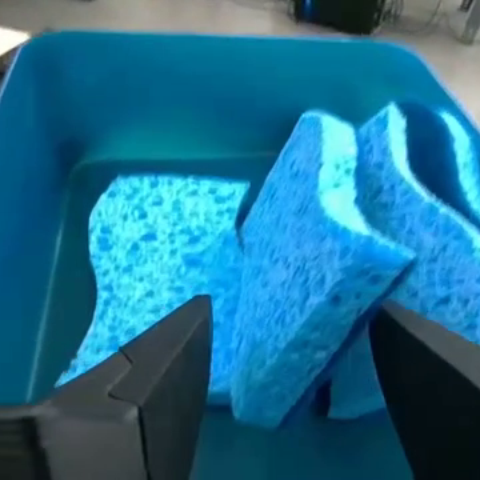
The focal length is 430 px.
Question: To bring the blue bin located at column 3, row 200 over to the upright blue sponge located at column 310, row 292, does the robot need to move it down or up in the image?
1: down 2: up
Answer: 1

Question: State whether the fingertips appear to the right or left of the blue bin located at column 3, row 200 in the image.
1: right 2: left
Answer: 1

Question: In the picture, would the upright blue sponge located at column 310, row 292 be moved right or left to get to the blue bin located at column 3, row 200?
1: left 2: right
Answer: 1

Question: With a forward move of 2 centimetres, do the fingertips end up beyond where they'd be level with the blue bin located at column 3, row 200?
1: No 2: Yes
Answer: 1

